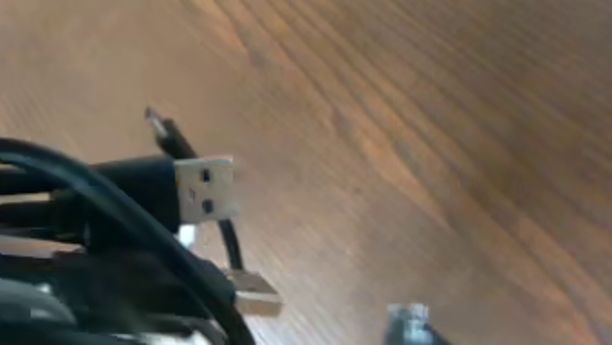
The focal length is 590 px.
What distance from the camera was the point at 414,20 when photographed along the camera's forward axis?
1.261ft

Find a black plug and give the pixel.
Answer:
[204, 181]

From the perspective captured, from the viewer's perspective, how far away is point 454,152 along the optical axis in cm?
34.7

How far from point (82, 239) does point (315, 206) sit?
26.3 centimetres

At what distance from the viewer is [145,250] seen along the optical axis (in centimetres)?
9.8

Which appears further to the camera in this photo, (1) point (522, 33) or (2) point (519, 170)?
(1) point (522, 33)

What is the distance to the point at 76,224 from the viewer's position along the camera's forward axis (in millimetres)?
97

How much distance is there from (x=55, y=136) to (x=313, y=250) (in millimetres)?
227

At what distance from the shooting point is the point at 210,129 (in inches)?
15.62

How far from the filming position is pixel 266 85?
1.300 ft

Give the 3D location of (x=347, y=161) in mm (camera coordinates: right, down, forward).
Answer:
(24, -7, 362)

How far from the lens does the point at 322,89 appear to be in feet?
1.260

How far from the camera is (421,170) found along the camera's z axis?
1.142ft

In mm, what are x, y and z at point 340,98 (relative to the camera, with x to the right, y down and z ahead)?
(21, -47, 378)

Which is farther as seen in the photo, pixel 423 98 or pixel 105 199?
pixel 423 98

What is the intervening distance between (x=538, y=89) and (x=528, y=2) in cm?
5.9

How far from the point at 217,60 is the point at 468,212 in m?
0.199

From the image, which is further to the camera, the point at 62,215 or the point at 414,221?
the point at 414,221
